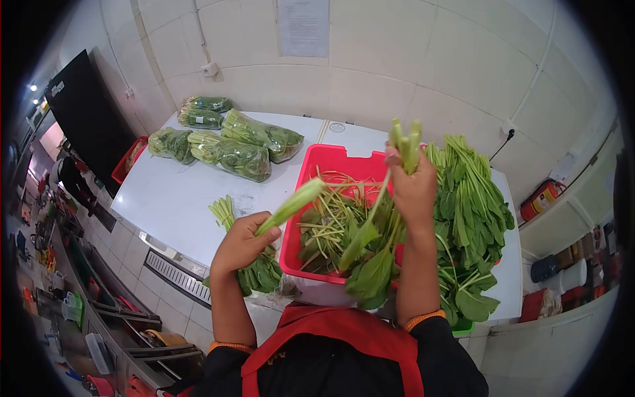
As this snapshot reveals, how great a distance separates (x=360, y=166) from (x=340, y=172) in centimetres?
7.8

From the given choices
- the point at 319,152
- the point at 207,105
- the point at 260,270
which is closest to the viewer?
the point at 260,270

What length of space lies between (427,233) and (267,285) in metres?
0.499

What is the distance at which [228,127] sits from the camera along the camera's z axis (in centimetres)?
83.6

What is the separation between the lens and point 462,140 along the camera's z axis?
0.591 m

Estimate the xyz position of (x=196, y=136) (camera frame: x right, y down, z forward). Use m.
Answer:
(-0.552, -0.284, 0.762)

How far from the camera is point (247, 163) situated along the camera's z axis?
725mm

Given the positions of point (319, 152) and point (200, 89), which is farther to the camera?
point (200, 89)

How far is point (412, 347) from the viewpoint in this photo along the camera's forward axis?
227 millimetres

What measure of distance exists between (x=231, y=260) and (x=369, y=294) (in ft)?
1.050

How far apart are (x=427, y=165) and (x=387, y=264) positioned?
0.789ft

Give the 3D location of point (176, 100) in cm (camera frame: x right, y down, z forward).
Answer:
(-99.7, -69.5, 103.2)

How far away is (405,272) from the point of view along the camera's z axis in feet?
1.082

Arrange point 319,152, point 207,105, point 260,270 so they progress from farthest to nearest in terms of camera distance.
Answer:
point 207,105, point 319,152, point 260,270

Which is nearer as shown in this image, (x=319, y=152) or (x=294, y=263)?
(x=294, y=263)

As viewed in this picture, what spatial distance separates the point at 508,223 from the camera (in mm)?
461

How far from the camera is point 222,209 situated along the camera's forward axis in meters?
0.710

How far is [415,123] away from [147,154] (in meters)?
1.410

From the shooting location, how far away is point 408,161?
0.255 metres

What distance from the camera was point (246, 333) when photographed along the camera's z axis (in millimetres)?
348

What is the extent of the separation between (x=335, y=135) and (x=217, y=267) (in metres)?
0.840

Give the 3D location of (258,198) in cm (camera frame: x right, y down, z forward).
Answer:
(-23.7, -0.6, 76.5)

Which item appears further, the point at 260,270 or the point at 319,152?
the point at 319,152
